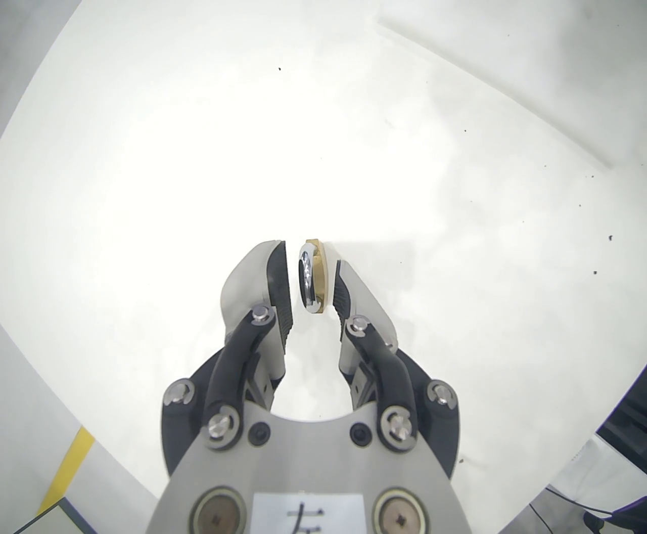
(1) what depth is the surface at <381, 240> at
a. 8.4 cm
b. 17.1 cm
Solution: b
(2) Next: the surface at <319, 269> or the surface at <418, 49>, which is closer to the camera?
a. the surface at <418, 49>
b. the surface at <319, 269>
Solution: b
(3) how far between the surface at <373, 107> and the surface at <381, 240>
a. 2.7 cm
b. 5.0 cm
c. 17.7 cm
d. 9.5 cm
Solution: d
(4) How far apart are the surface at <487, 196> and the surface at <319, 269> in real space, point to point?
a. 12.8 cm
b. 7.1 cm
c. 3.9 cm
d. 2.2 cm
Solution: a
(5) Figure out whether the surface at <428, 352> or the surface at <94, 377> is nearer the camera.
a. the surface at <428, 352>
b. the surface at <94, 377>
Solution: a
